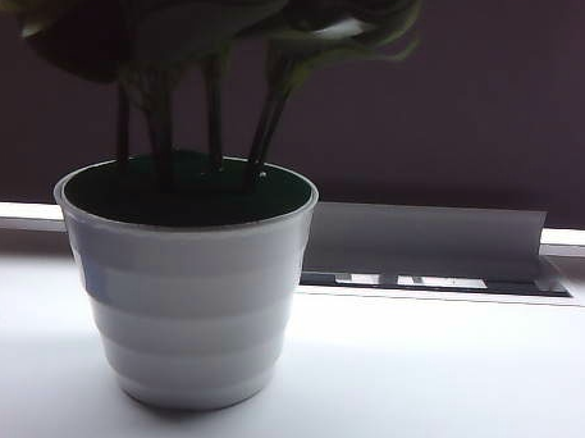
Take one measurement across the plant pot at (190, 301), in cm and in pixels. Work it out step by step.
True span ≈ 12.5 cm
Edges: (85, 284), (294, 289)
Apparent span = sqrt((294 - 85)^2 + (289 - 284)^2) = 209 px
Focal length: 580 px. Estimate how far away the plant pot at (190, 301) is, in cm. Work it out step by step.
Depth = focal length * true span / apparent span = 580 * 12.5 / 209 = 34.7 cm
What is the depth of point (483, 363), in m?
0.445
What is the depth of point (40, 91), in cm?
61.3
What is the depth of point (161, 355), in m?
0.348
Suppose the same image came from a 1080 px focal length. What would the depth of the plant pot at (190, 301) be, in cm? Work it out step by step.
Depth = focal length * true span / apparent span = 1080 * 12.5 / 209 = 64.6 cm
